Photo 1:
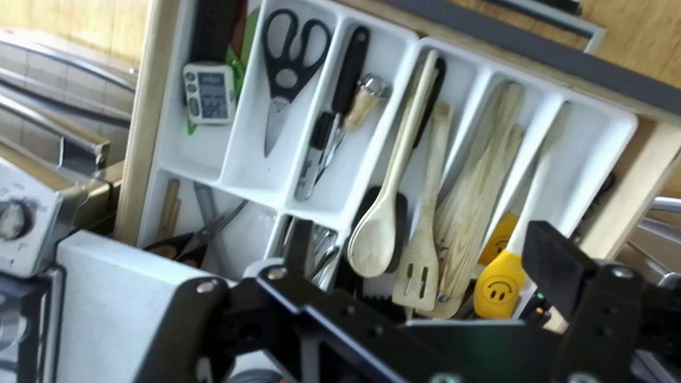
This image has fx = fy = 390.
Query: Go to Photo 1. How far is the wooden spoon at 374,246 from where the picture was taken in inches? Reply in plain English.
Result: Maybe 20.3 inches.
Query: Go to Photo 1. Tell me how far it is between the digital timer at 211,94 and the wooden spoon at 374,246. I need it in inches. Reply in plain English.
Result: That's roughly 11.6 inches.
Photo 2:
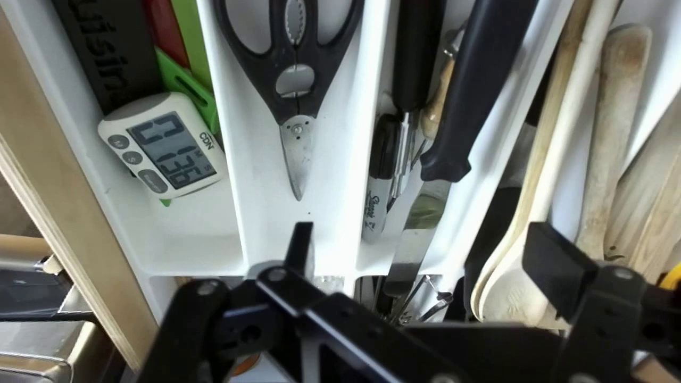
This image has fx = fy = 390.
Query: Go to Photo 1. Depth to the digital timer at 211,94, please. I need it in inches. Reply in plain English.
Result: That's 20.4 inches.
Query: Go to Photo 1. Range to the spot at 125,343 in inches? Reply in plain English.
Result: Close to 20.0 inches.
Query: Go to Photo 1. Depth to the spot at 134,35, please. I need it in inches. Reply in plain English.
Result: The camera is 45.5 inches from the spot at 134,35.
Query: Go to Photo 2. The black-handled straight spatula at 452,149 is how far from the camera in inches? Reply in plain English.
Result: Looks like 9.5 inches.
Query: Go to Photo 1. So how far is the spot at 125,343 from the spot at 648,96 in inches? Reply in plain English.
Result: I get 26.9 inches.
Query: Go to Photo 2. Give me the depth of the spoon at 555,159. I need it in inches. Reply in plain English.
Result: I'd estimate 10.1 inches.
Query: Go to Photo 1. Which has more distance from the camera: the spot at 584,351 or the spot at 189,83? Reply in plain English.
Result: The spot at 189,83 is the more distant one.
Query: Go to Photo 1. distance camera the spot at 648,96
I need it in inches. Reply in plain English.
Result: Estimated at 16.2 inches.
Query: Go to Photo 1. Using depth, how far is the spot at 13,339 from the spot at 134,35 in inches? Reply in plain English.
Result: About 38.4 inches apart.
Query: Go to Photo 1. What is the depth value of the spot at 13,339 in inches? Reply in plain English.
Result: I'd say 17.9 inches.
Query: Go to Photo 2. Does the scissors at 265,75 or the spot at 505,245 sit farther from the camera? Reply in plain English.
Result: The spot at 505,245, it's more distant.
